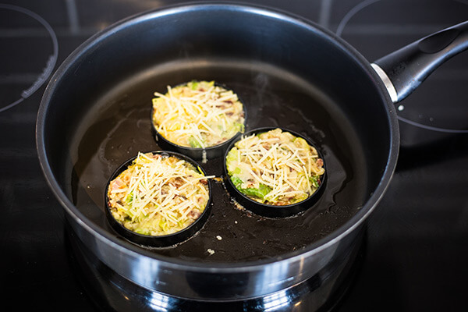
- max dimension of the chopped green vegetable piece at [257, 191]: 2.3 cm
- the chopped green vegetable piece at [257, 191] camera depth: 59.5 cm
